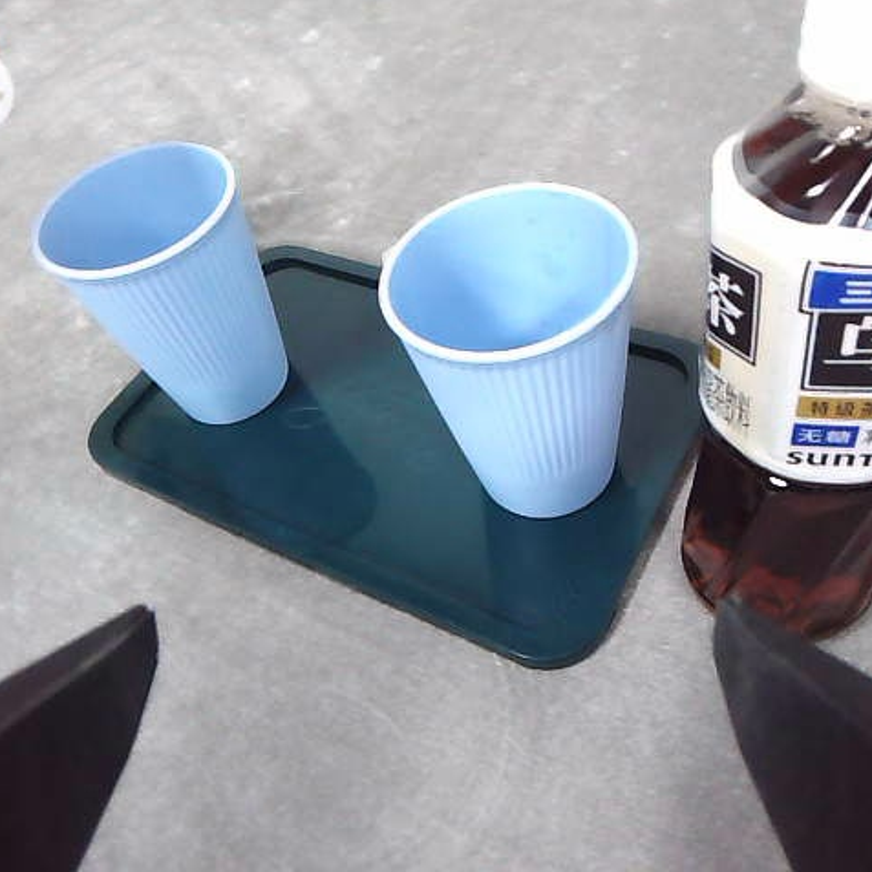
1. Is the tray at 350,479 less than 9.6 centimeters from the gripper's fingertips? Reply YES or NO.
NO
2. Along the approach direction, how far must the gripper still advance to reach the label at 841,331 (cm)?
Along the tool axis, the label at 841,331 sits beyond the tool tip by 6.0 centimeters.
3. Give me the in-plane correction for aiming the gripper at the label at 841,331. Give it in cm.
The end effector points straight at the label at 841,331 after shifting 8.2 centimeters right and 3.0 centimeters up.
4. Compute the up-down displacement of the bottle at 856,258 from the gripper's pointing axis in the gripper's frame. Give it in cm.
In the wrist view, the vertical jog that puts the tool tip in line with the bottle at 856,258 is 4.6 centimeters up.
5. Need the left-right offset of the bottle at 856,258 wrt the fingertips. Give it in cm.
To be in line with the bottle at 856,258, the fingertips should slide 7.9 centimeters right.
6. how much further does the gripper need to advance to be level with the bottle at 856,258
Give it in cm.
Only counting the approach direction, the bottle at 856,258 is forward of the fingertip plane by 5.3 centimeters.
